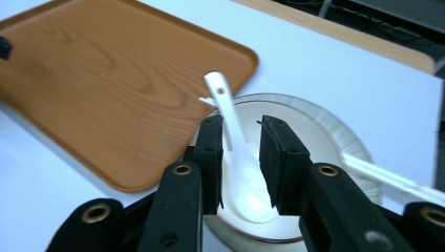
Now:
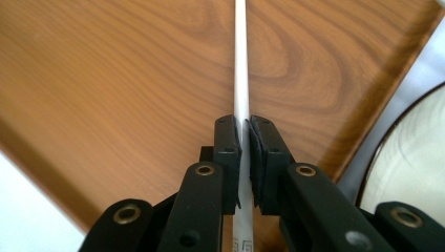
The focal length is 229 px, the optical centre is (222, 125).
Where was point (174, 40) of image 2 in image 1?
[132, 93]
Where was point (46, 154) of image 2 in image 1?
[62, 139]
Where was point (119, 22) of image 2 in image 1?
[106, 86]
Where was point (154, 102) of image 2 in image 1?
[119, 117]
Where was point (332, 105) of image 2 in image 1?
[199, 116]
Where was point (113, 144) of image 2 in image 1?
[97, 134]
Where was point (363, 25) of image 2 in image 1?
hidden
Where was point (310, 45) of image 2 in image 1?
[192, 95]
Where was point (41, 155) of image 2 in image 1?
[60, 140]
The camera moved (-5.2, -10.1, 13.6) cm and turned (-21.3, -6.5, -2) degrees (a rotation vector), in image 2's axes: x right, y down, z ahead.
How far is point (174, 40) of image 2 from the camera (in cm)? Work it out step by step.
In image 1: (132, 93)
Lens distortion: small
Without the rotation = (132, 93) rotated by (21.3, 6.5, 2) degrees = (154, -3)
Parallax in y = -3 - 40 = -43 px
Pixels from centre = -3 - 125 = -128 px
Depth = (focal length * move down - pixels from centre * move ahead) / parallax = (229 * (-10.1) - (-128) * 13.6) / (-43) = (-2312.9 - (-1740.8)) / (-43) = -572.1 / (-43) = 13.3 cm
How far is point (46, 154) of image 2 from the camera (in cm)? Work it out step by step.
In image 1: (62, 139)
Lens distortion: small
Without the rotation = (62, 139) rotated by (21.3, 6.5, 2) degrees = (92, 48)
Parallax in y = 48 - 154 = -106 px
Pixels from centre = 48 - 125 = -77 px
Depth = (focal length * move down - pixels from centre * move ahead) / parallax = (229 * (-10.1) - (-77) * 13.6) / (-106) = (-2312.9 - (-1047.2)) / (-106) = -1265.7 / (-106) = 11.9 cm
